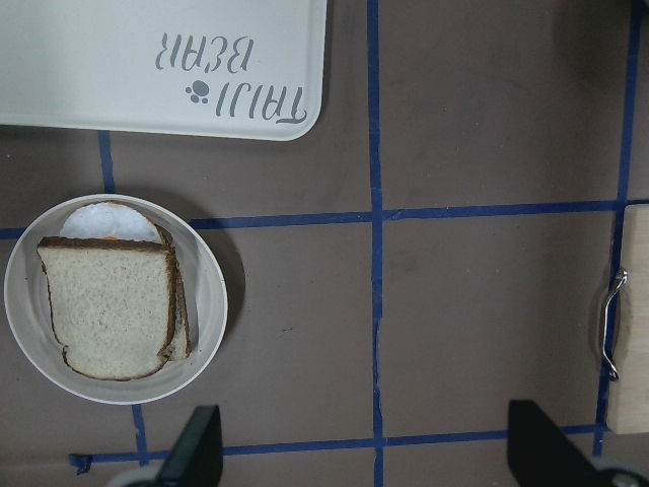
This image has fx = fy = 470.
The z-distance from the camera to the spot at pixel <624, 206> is 451 mm.
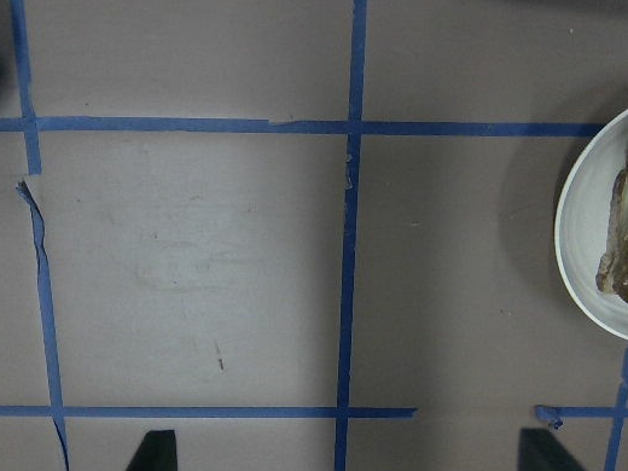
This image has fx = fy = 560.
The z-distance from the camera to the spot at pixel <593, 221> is 440 mm.
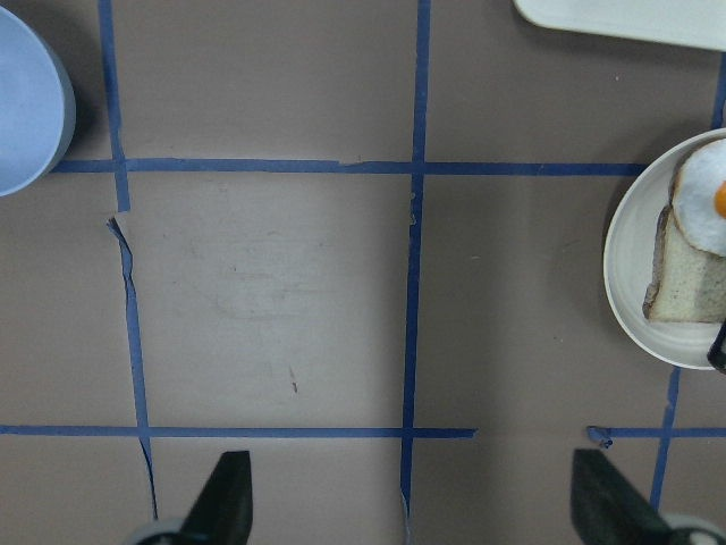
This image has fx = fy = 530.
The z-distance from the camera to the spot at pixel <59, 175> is 422 mm.
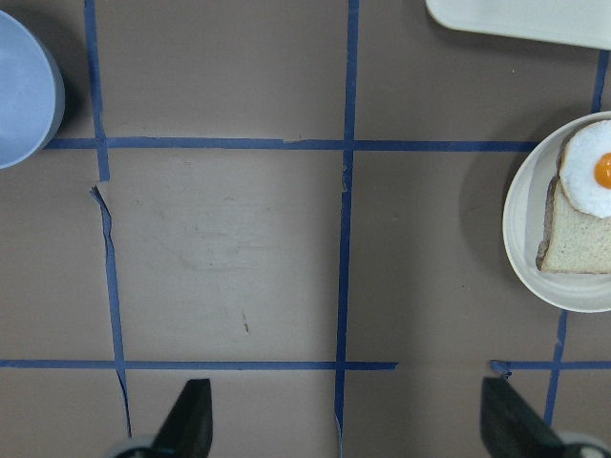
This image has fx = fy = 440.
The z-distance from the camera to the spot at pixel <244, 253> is 455 mm.
